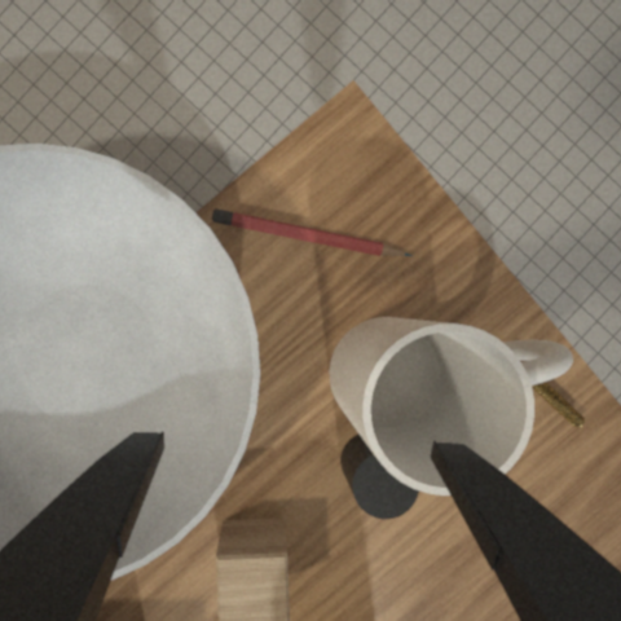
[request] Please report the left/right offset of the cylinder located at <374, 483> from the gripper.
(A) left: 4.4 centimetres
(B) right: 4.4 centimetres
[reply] B
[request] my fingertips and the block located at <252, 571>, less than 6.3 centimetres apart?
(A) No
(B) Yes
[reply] A
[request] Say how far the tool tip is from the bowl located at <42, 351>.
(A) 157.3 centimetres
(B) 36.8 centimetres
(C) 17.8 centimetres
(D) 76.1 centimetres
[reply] C
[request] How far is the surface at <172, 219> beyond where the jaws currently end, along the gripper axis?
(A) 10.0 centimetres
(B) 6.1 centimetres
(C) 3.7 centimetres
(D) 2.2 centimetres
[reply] A
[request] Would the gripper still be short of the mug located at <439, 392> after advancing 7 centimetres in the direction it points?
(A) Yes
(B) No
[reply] A
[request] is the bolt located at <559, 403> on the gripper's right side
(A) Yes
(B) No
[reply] A
